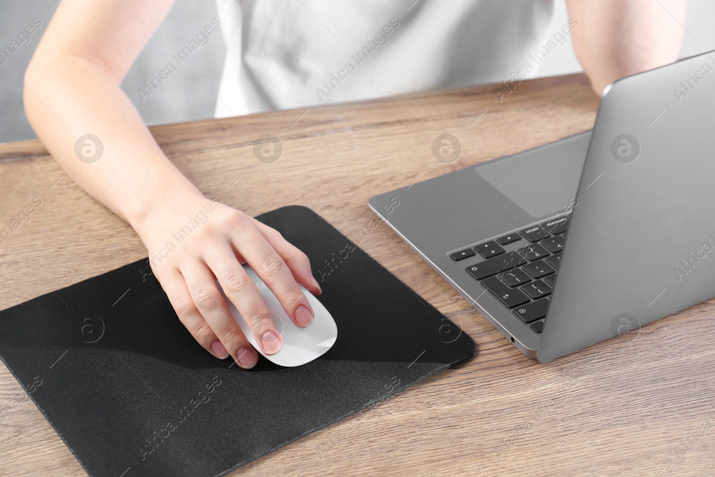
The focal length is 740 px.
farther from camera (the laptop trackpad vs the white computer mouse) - The laptop trackpad
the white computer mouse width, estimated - 0.055 meters
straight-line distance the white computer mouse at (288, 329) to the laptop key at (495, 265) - 0.170 meters
